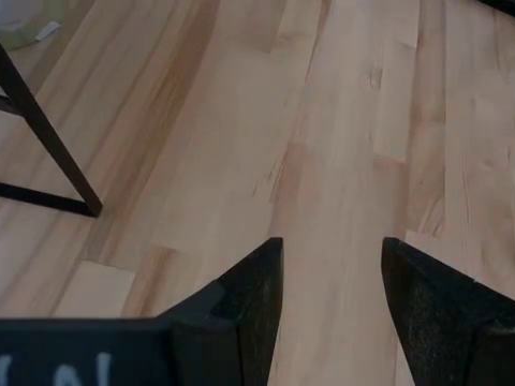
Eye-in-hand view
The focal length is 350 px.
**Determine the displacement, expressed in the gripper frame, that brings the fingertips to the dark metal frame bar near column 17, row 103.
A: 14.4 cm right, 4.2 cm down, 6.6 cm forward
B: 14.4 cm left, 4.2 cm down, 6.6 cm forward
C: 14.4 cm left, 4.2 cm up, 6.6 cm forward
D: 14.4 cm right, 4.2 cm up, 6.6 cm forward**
C

